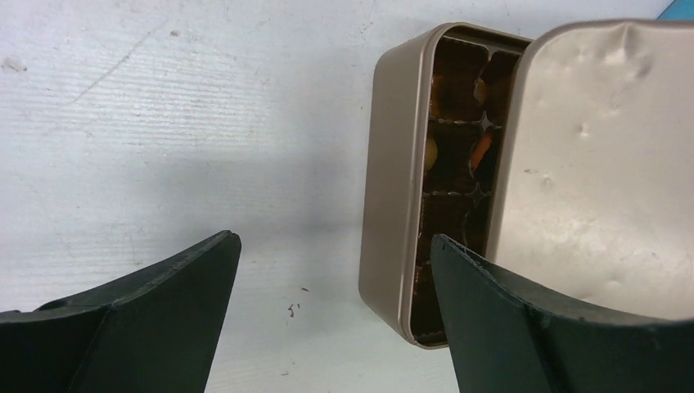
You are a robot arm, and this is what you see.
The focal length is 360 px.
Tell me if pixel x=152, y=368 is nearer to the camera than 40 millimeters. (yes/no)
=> No.
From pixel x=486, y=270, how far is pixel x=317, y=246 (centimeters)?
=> 14.5 centimeters.
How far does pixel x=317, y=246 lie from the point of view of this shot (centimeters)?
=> 23.2 centimeters.
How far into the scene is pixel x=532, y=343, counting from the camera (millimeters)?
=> 68 millimeters.
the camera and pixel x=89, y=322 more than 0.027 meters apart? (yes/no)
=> Yes.
